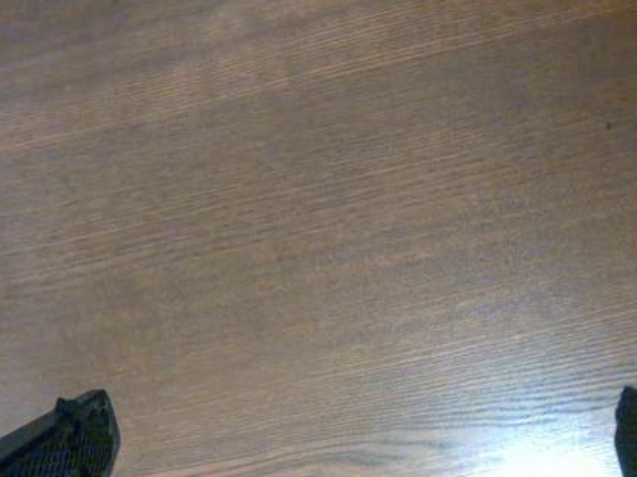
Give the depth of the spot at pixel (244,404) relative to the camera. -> I'd estimate 13.7 inches.
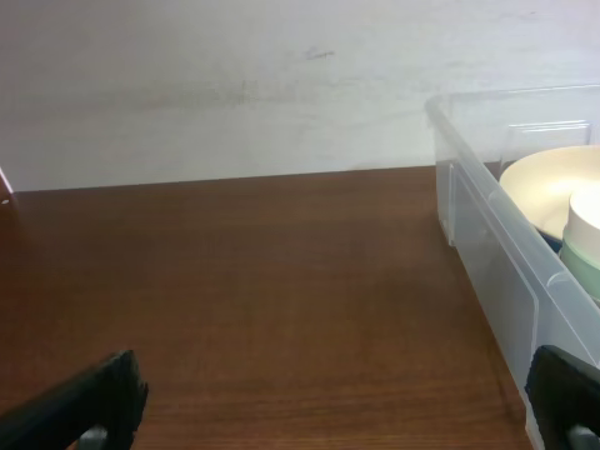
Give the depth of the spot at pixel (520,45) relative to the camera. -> I'd estimate 20.0 inches.
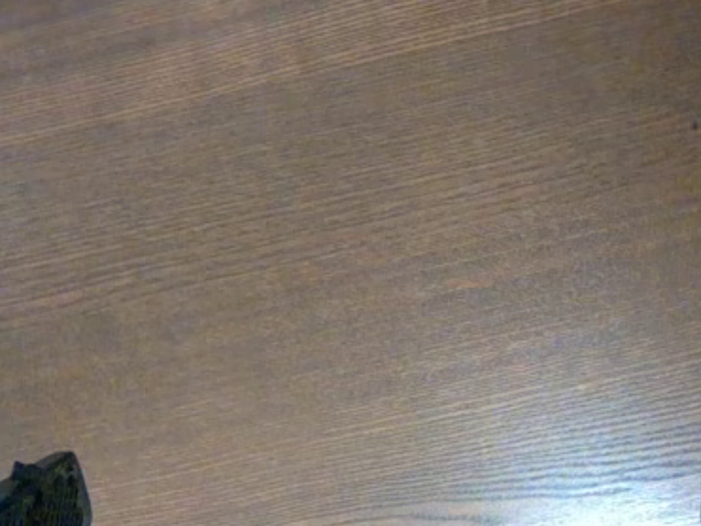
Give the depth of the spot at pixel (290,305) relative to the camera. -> I'd estimate 13.8 inches.
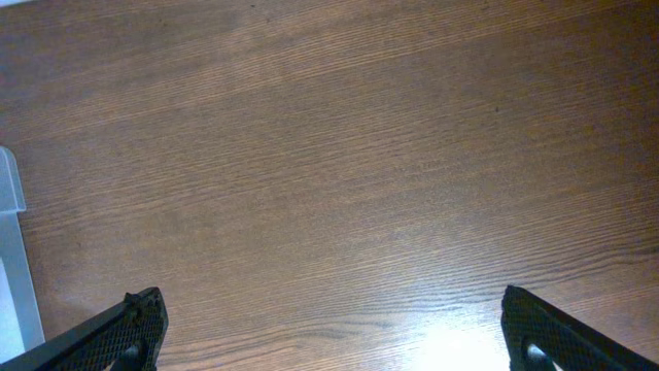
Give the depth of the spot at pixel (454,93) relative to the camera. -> I'd estimate 14.0 inches.
